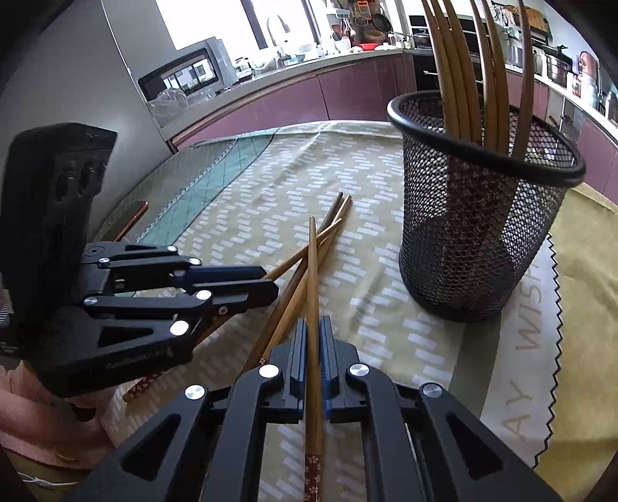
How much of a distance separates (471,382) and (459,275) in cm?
5.6

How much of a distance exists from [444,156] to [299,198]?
0.547ft

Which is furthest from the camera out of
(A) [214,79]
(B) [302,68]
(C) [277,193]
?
(B) [302,68]

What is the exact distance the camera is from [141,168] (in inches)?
16.17

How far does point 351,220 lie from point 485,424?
16.5 centimetres

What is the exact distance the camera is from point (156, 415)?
51 mm

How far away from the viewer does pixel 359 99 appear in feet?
3.751

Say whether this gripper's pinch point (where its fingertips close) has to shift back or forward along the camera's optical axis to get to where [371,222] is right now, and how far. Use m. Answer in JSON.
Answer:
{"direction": "forward", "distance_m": 0.045}

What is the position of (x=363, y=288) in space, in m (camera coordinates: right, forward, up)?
(0.033, 0.142, -0.013)

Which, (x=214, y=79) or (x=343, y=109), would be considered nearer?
(x=214, y=79)

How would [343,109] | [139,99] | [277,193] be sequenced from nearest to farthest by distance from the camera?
[277,193], [139,99], [343,109]

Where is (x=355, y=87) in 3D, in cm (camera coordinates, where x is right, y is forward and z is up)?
(25.9, 106.7, 103.8)

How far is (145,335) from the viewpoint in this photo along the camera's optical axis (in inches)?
3.13

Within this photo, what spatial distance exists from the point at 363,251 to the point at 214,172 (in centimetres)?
27.2

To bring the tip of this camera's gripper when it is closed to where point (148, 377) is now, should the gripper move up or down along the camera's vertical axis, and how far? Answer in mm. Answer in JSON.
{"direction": "down", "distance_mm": 47}

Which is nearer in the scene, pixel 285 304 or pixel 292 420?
pixel 292 420

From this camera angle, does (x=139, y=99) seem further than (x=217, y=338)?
Yes

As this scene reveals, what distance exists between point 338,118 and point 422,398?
4.226ft

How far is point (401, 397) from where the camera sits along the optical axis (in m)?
0.069

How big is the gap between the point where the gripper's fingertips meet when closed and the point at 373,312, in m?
0.037

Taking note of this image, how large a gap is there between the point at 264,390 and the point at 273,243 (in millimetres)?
131

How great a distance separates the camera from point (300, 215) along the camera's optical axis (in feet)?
0.654

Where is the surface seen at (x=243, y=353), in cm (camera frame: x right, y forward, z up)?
(-4.1, 13.6, -5.3)

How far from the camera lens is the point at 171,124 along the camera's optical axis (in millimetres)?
483

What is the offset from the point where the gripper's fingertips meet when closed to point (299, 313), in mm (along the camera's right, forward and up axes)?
(-8, 14, 8)

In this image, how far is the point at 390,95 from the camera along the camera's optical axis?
1.435 m

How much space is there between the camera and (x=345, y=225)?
0.587 ft
